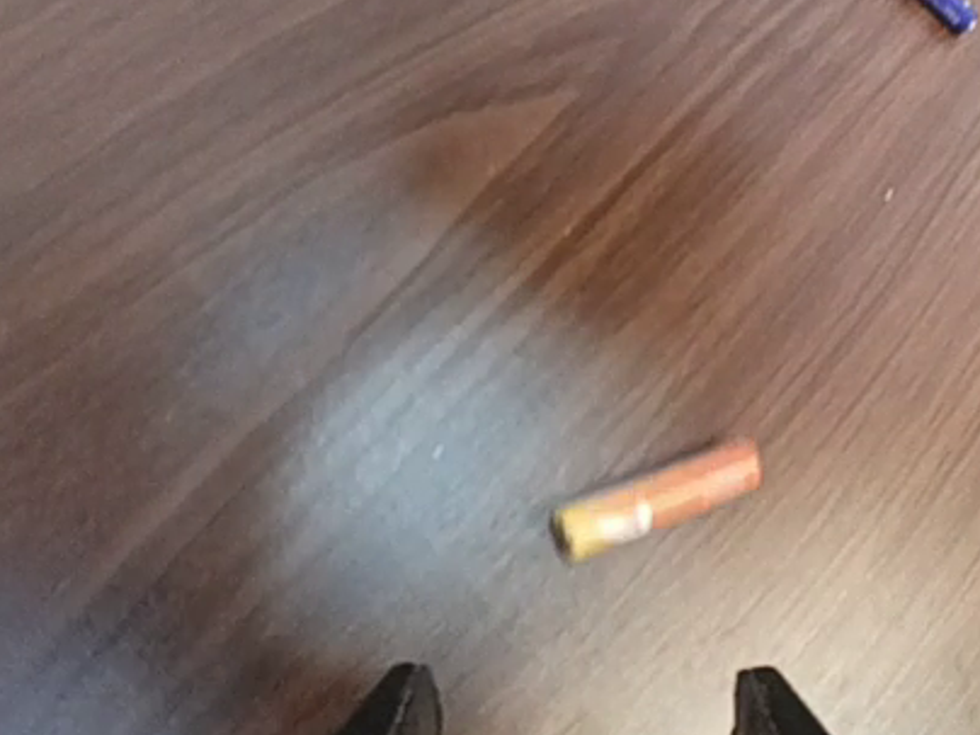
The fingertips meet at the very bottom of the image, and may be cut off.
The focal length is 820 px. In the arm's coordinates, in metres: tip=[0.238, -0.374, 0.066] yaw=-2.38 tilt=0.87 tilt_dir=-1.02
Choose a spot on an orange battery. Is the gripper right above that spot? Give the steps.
Orange battery: pixel (665, 498)
Where the gripper would land: (510, 677)
Gap right in the image ~ 0.029 m
Gap up in the image ~ 0.036 m
Image right, in the arm's axes = (cos(yaw), sin(yaw)) = (cos(-2.38), sin(-2.38)) = (-0.724, -0.690)
Image up, in the arm's axes = (-sin(yaw), cos(yaw)) = (0.690, -0.724)
Move = gap right * image right + gap up * image up = 0.029 * (-0.724, -0.690) + 0.036 * (0.690, -0.724) = (0.004, -0.046) m
New position = tip + move = (0.238, -0.374) + (0.004, -0.046) = (0.242, -0.420) m
Length of the move = sqrt(0.004**2 + (-0.046)**2) = 0.046 m
Lined up (within 0.02 m)? 0.046 >= 0.02, so no
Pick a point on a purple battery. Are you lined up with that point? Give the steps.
Purple battery: pixel (952, 8)
Where the gripper would land: (510, 677)
Gap right in the image ~ 0.137 m
Gap up in the image ~ 0.194 m
Image right, in the arm's axes = (cos(yaw), sin(yaw)) = (cos(-2.38), sin(-2.38)) = (-0.724, -0.690)
Image up, in the arm's axes = (-sin(yaw), cos(yaw)) = (0.690, -0.724)
Move = gap right * image right + gap up * image up = 0.137 * (-0.724, -0.690) + 0.194 * (0.690, -0.724) = (0.035, -0.235) m
New position = tip + move = (0.238, -0.374) + (0.035, -0.235) = (0.273, -0.609) m
Length of the move = sqrt(0.035**2 + (-0.235)**2) = 0.238 m
Lined up (within 0.02 m)? 0.238 >= 0.02, so no
